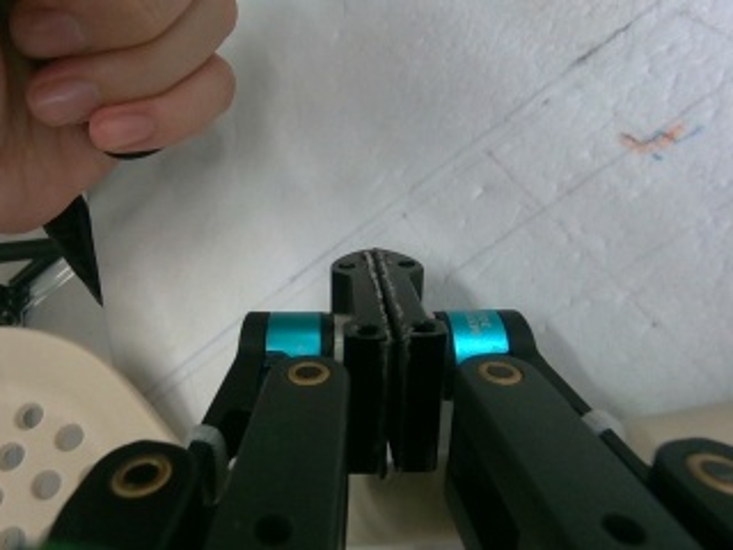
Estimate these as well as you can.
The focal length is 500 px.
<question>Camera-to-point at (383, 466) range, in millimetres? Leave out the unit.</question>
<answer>79</answer>
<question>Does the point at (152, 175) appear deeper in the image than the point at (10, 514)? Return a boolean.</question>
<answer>True</answer>
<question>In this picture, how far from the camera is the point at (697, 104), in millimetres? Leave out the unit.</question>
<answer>102</answer>
